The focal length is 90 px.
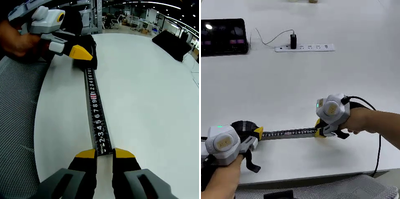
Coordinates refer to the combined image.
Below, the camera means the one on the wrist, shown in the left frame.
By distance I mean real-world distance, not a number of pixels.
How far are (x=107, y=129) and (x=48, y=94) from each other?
5.84 inches

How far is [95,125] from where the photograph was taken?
0.127 metres

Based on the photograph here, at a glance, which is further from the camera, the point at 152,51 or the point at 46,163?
the point at 152,51

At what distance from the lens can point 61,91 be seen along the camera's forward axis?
7.00 inches

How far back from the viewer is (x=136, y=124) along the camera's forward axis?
133 mm

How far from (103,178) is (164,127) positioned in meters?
0.138

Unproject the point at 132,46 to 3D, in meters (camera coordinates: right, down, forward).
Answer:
(0.124, -0.211, 0.280)

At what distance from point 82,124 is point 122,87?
0.104m

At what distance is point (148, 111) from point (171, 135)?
0.071 m

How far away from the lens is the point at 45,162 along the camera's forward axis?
10.5cm

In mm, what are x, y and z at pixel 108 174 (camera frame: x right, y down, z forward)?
(11, 111, 95)

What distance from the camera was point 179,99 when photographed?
148 mm

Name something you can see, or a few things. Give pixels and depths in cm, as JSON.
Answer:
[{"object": "numbered blade", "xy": [94, 107], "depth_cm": 14.6}]

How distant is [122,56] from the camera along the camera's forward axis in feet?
0.750

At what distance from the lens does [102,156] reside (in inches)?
4.37

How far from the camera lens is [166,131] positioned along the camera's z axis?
11.8cm

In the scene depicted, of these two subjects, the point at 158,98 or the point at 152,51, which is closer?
the point at 158,98

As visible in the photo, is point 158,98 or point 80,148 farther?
point 158,98
